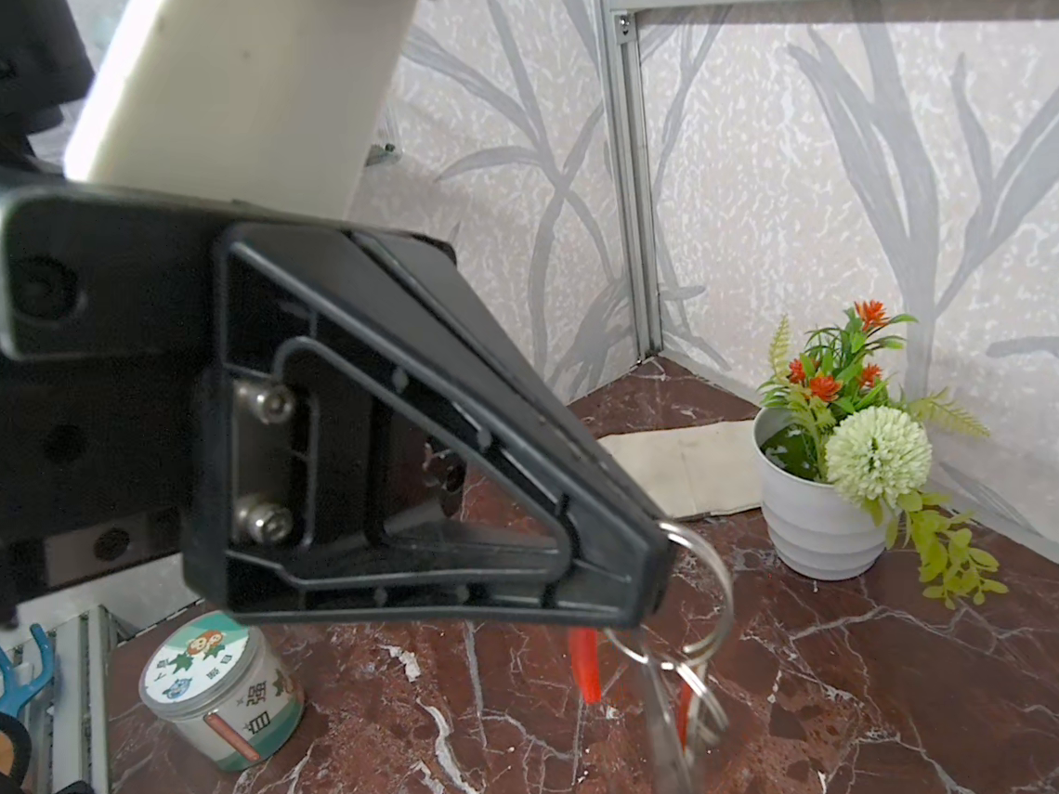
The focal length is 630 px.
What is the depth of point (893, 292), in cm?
58.7
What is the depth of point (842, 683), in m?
0.470
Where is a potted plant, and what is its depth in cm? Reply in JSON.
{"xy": [842, 442], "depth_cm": 41.8}
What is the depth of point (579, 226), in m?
0.795
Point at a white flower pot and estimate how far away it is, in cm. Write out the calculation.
Location: (823, 535)
Edge pixels: (755, 452), (857, 574)
Apparent size = √((857 − 755)² + (574 − 452)²) = 159 px
Actual size ≈ 13.6 cm
Depth = focal length × actual size ÷ apparent size = 630 × 13.6 ÷ 159 = 53.9 cm
